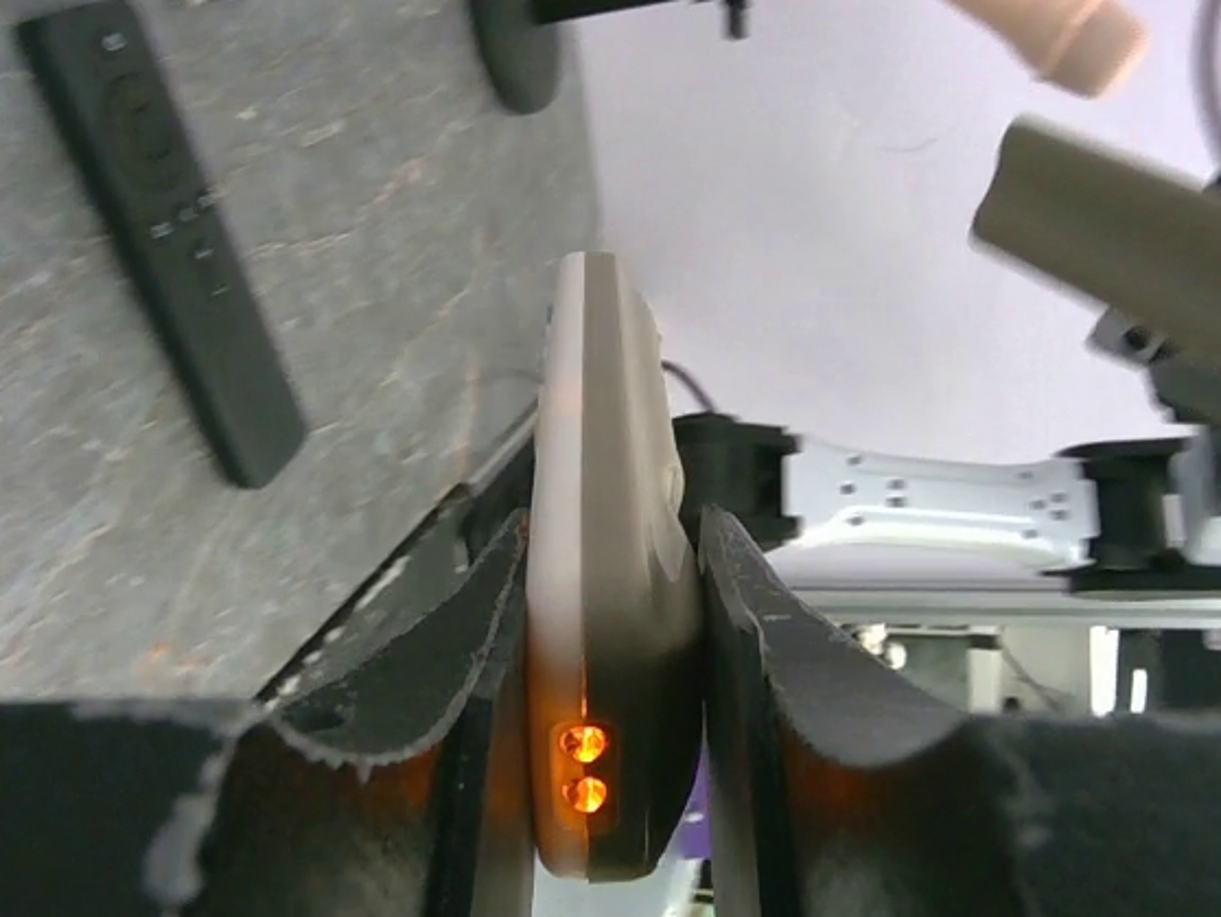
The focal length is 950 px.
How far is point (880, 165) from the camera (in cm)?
75.5
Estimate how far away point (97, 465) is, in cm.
26.2
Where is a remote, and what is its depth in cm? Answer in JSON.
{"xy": [92, 57], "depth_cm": 25.0}
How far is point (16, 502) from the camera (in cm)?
23.8
